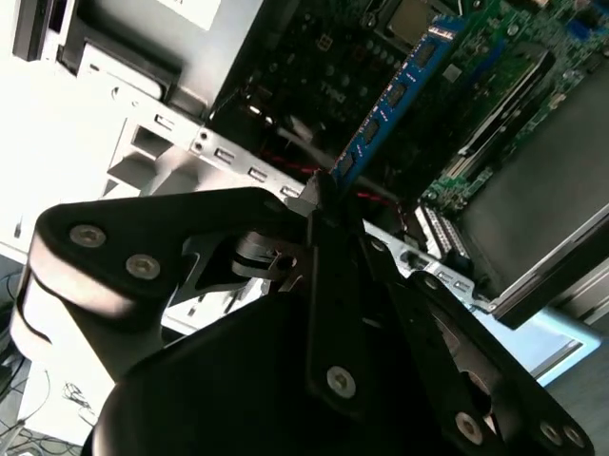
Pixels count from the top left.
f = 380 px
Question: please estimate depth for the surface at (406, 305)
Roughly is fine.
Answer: Around 0.10 meters.

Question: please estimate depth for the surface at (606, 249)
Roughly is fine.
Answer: Around 0.24 meters.

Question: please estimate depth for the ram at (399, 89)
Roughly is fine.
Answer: Around 0.15 meters.

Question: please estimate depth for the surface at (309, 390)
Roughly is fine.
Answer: Around 0.06 meters.

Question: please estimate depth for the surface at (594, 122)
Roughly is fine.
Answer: Around 0.30 meters.

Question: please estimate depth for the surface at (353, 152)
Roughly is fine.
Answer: Around 0.16 meters.

